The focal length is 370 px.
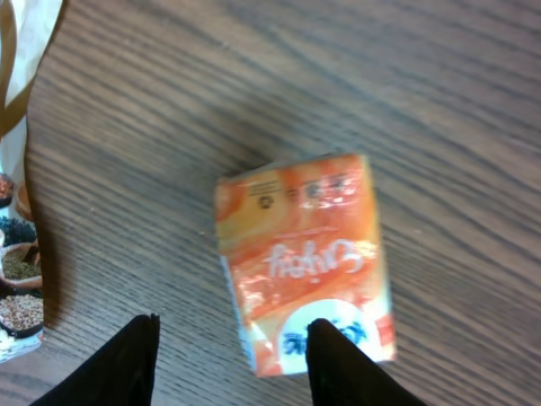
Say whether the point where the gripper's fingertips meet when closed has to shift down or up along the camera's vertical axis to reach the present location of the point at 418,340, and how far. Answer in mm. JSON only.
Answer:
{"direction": "down", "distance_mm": 23}

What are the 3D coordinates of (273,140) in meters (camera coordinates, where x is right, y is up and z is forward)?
(0.001, 0.025, 0.147)

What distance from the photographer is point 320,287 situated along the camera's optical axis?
0.12m

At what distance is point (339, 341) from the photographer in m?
0.08

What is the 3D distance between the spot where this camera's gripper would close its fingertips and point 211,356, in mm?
73

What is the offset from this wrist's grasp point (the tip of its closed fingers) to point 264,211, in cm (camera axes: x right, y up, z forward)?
(0.7, 3.2, 2.8)

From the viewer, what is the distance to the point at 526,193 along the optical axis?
154 millimetres

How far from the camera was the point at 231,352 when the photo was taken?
6.20 inches

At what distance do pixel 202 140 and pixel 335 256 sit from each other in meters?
0.07

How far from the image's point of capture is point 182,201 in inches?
5.84

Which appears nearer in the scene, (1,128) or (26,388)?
(1,128)

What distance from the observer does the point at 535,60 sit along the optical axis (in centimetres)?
14.8

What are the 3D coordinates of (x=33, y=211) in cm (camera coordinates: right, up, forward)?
(-10.1, -0.4, 14.6)

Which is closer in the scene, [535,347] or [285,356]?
[285,356]

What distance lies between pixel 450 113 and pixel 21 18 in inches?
6.52

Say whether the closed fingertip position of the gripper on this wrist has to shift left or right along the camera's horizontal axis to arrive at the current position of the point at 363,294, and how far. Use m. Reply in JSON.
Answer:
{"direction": "right", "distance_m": 0.041}

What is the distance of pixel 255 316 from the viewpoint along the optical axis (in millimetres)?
126

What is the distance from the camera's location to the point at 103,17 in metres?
0.14

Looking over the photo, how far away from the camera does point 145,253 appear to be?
0.494ft

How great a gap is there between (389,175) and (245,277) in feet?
0.23

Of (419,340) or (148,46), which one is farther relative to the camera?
(419,340)

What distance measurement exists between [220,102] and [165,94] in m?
0.02

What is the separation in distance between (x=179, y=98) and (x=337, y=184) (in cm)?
7.1

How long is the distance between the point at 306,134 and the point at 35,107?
0.364 feet

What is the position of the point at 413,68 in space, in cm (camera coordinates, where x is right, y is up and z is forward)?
(5.4, 5.2, 14.6)
